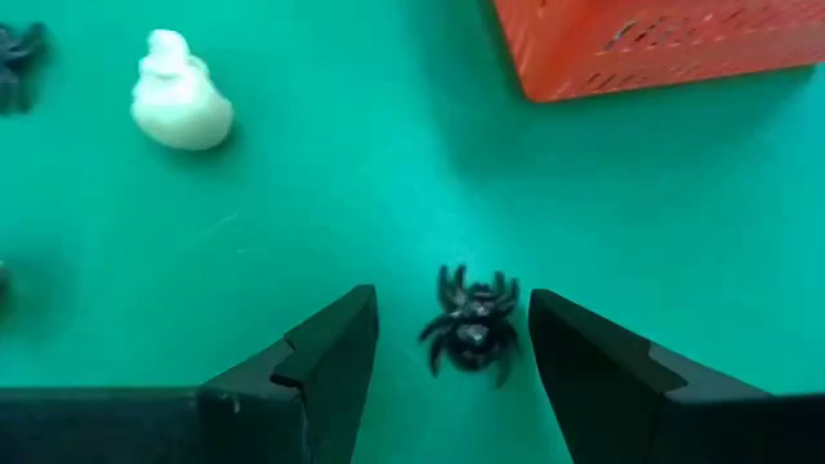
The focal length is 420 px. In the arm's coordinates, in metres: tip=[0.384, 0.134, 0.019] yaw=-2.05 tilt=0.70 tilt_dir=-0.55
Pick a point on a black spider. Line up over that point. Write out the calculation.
Black spider: pixel (473, 324)
Going straight down, the gripper lands at: (452, 309)
Gap right in the image ≈ 0.006 m
Gap up in the image ≈ -0.005 m
Image right, in the arm's axes = (cos(yaw), sin(yaw)) = (cos(-2.05), sin(-2.05)) = (-0.461, -0.887)
Image up, in the arm's axes = (-sin(yaw), cos(yaw)) = (0.887, -0.461)
Move = gap right * image right + gap up * image up = 0.006 * (-0.461, -0.887) + (-0.005) * (0.887, -0.461) = (-0.007, -0.003) m
Goal = tip + move = (0.384, 0.134) + (-0.007, -0.003) = (0.377, 0.131) m
Distance to move = sqrt((-0.007)^2 + (-0.003)^2) = 0.008 m
Already lined up (within 0.02 m)? 0.008 < 0.02, so yes
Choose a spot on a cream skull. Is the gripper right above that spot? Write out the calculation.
Cream skull: pixel (182, 96)
Going straight down, the gripper lands at: (452, 309)
Gap right in the image ≈ -0.071 m
Gap up in the image ≈ 0.049 m
Image right, in the arm's axes = (cos(yaw), sin(yaw)) = (cos(-2.05), sin(-2.05)) = (-0.461, -0.887)
Image up, in the arm's axes = (-sin(yaw), cos(yaw)) = (0.887, -0.461)
Move = gap right * image right + gap up * image up = -0.071 * (-0.461, -0.887) + 0.049 * (0.887, -0.461) = (0.076, 0.040) m
Goal = tip + move = (0.384, 0.134) + (0.076, 0.040) = (0.460, 0.174) m
Distance to move = sqrt(0.076^2 + 0.040^2) = 0.086 m
Lined up (within 0.02 m)? 0.086 >= 0.02, so no
